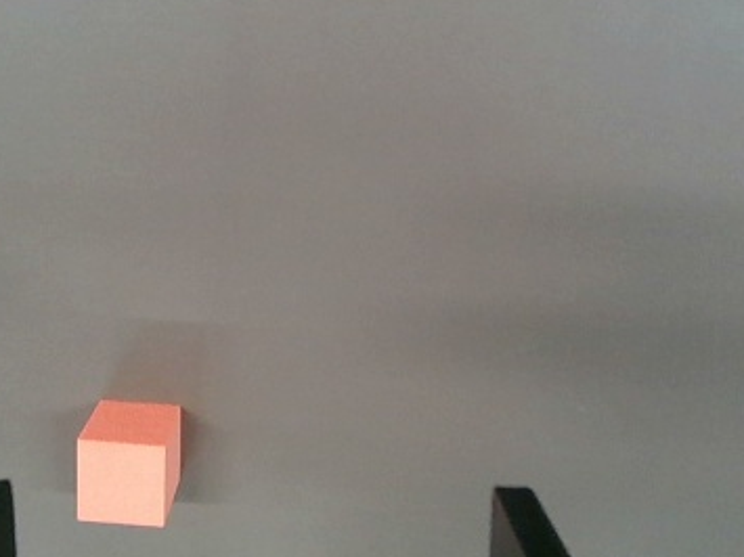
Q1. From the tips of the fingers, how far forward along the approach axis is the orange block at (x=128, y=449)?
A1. 36.7 cm

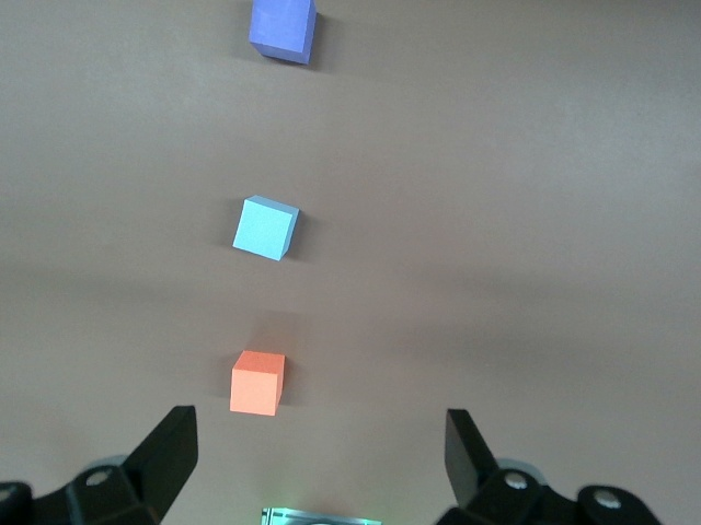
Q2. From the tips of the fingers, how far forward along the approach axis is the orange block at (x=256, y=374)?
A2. 38.1 cm

